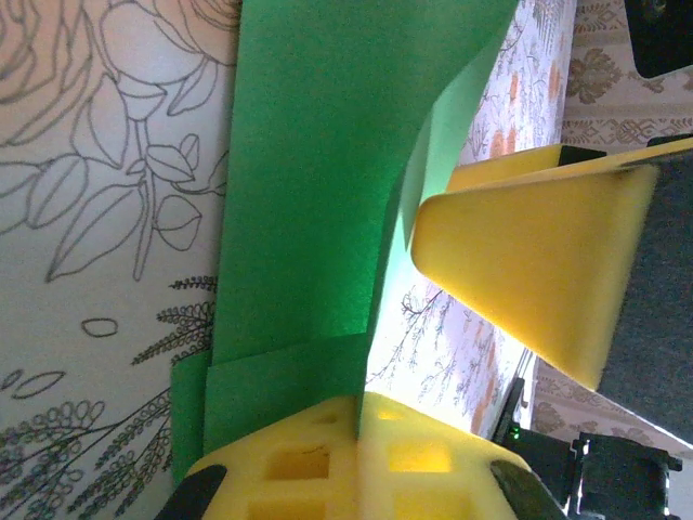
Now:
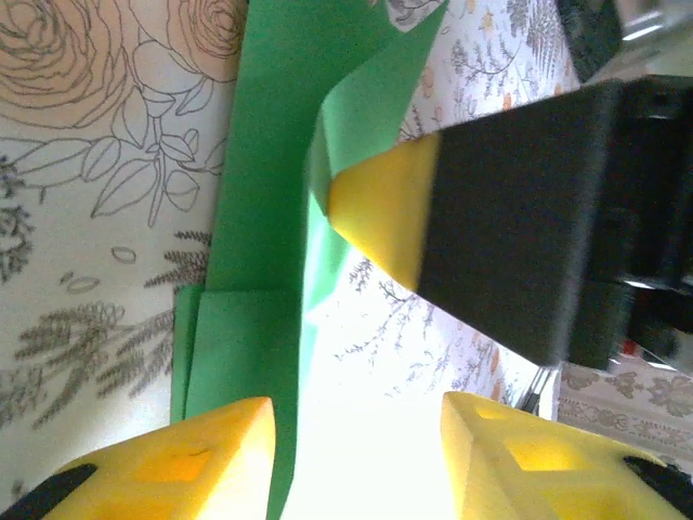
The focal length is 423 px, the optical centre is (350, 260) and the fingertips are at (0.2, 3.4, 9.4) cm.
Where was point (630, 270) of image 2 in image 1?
out of view
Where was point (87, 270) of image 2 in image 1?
[44, 361]
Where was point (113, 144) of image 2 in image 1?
[75, 166]
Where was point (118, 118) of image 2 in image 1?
[82, 125]
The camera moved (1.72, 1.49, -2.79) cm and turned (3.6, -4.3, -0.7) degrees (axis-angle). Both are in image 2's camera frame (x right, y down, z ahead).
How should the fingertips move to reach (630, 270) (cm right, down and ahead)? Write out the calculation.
Same point in image 1: out of view, so can't triangulate
Estimated depth ≈ 9.3 cm
Right of the camera = (x - centre x) * depth / focal length = (630 - 350) * 9.3 / 423 = 6.2 cm
Down from the camera = (y - centre y) * depth / focal length = (270 - 260) * 9.3 / 423 = 0.2 cm
Offset = (right, down, depth) - fingertips = (6.2, 0.2, 9.3) - (0.2, 3.4, 9.4) = (6.0, -3.2, -0.1) cm
Between the fingers? no
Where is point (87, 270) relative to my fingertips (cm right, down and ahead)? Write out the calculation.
Same point in image 1: (44, 361)
Lens distortion: small
Without the rotation = (44, 361) rotated by (-3.6, 4.3, 0.7) degrees = (84, 380)
Shift in y = 380 - 270 = 110 px
Pixels from centre = 380 - 260 = 120 px
Depth = (focal length * move down - pixels from centre * move ahead) / shift = (423 * 1.49 - 120 * (-2.79)) / 110 = (630.27 - (-334.8)) / 110 = 965.07 / 110 = 8.8 cm
Right of the camera = (x - centre x) * depth / focal length = (87 - 350) * 8.8 / 423 = -5.5 cm
Down from the camera = (y - centre y) * depth / focal length = (270 - 260) * 8.8 / 423 = 0.2 cm
Offset = (right, down, depth) - fingertips = (-5.5, 0.2, 8.8) - (0.2, 3.4, 9.4) = (-5.7, -3.2, -0.6) cm
Between the fingers? no
